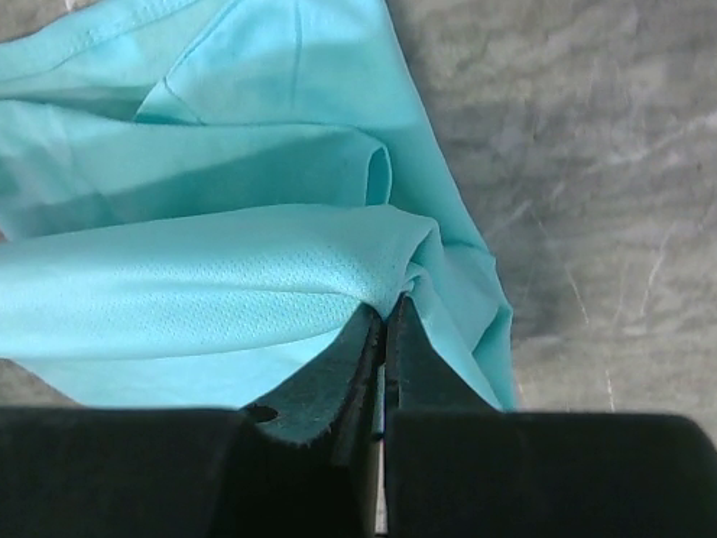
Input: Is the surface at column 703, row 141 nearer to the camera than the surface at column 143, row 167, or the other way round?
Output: surface at column 703, row 141
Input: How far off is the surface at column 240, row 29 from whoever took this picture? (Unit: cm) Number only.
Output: 20.1
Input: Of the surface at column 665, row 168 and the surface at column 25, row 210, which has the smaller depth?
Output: surface at column 665, row 168
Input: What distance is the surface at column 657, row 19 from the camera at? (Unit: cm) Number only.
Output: 16.8
